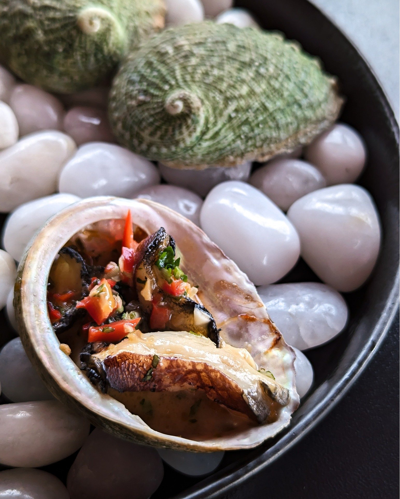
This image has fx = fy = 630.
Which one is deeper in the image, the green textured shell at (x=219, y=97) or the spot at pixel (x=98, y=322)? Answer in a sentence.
That would be the green textured shell at (x=219, y=97).
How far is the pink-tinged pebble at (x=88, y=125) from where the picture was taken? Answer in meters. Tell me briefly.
Estimated at 0.224 metres.
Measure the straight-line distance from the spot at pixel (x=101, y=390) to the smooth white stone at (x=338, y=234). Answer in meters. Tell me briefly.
roughly 0.093 metres
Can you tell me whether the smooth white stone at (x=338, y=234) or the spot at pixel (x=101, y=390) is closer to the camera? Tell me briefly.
The spot at pixel (x=101, y=390), I think.
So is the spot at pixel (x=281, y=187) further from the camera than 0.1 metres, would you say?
yep
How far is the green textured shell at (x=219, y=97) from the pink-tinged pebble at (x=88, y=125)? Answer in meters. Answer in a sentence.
I'd say 0.049 metres.
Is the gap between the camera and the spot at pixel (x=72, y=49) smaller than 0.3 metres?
yep
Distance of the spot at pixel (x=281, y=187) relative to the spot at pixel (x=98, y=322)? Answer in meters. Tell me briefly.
About 0.088 metres.
